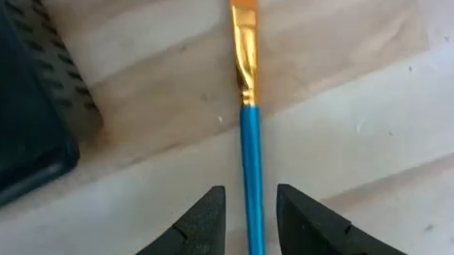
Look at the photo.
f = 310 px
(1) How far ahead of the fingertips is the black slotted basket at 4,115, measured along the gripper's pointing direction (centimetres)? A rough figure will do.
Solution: 4 cm
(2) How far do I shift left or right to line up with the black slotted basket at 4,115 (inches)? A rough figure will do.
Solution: left by 4 in
